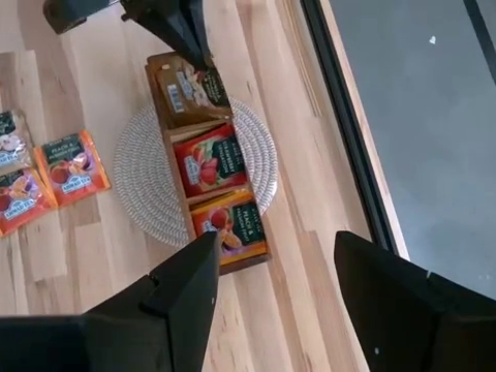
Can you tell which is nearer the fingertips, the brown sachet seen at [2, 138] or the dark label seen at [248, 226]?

the dark label

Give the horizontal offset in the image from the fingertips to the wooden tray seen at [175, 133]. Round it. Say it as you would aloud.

left by nine centimetres

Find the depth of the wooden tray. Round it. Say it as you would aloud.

thirty-six centimetres

